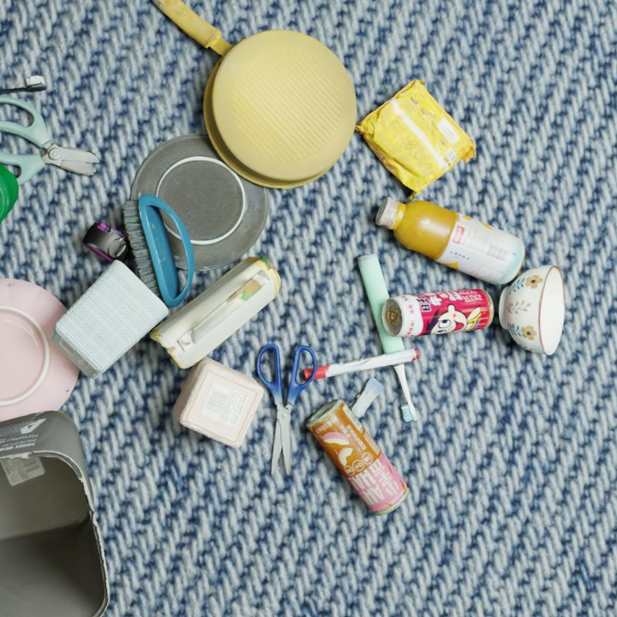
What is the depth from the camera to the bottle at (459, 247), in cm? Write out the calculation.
Edges: (379, 209), (521, 267)
Physical size across the view: about 19.7 cm
Size in pixels = sqrt((521 - 379)^2 + (267 - 209)^2) = 153 px
Focal length: about 790 px
Distance from the camera = focal length * physical size / size in pixels = 790 * 19.7 / 153 = 101.7 cm
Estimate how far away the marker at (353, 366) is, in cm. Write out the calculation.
Edges: (302, 376), (419, 353)
Physical size across the view: about 15.2 cm
Size in pixels = sqrt((419 - 302)^2 + (376 - 353)^2) = 119 px
Distance from the camera = focal length * physical size / size in pixels = 790 * 15.2 / 119 = 100.9 cm
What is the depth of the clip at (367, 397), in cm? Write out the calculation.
Edges: (379, 381), (353, 413)
Physical size across the view: about 5.3 cm
Size in pixels = sqrt((379 - 353)^2 + (413 - 381)^2) = 41 px
Distance from the camera = focal length * physical size / size in pixels = 790 * 5.3 / 41 = 102.1 cm
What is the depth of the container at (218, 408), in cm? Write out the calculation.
Edges: (183, 386), (254, 418)
Physical size across the view: about 9.5 cm
Size in pixels = sqrt((254 - 183)^2 + (418 - 386)^2) = 78 px
Distance from the camera = focal length * physical size / size in pixels = 790 * 9.5 / 78 = 96.2 cm
